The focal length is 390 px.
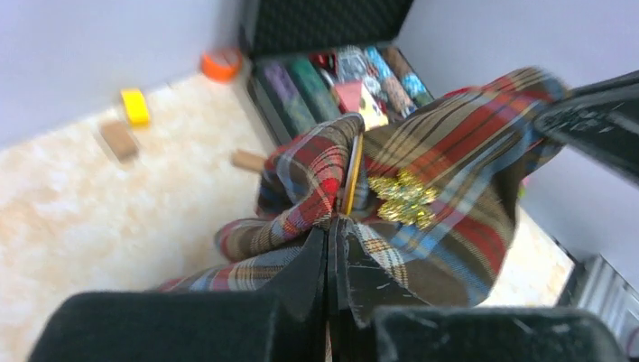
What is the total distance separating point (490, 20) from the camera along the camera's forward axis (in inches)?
27.44

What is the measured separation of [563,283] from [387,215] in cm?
69.8

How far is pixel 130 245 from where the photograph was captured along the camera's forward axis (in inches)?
19.34

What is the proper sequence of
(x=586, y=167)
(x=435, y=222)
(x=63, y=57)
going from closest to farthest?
(x=435, y=222), (x=63, y=57), (x=586, y=167)

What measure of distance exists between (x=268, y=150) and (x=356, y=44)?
0.902ft

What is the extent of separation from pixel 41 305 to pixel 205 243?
0.604 ft

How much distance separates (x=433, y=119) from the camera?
0.221m

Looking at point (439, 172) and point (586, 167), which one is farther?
point (586, 167)

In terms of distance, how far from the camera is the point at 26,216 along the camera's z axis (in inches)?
18.41

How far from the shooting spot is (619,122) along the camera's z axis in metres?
0.197

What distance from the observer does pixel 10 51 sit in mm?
411

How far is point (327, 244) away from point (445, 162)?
118mm

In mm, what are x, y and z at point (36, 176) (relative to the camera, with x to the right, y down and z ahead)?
(-350, -6, 492)

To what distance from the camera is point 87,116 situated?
21.70 inches

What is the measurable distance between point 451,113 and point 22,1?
419mm

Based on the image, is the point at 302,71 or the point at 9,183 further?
the point at 302,71

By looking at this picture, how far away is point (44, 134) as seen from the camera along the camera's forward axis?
0.520m

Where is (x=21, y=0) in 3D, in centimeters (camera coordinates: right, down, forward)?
(-28.7, -17.4, 38.1)

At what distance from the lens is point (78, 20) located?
43.8 cm

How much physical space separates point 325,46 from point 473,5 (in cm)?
28.6

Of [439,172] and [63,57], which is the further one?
[63,57]

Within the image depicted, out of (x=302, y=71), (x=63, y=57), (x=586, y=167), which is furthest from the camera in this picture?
(x=586, y=167)

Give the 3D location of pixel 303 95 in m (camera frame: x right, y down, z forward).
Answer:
(-0.025, -0.138, 0.629)
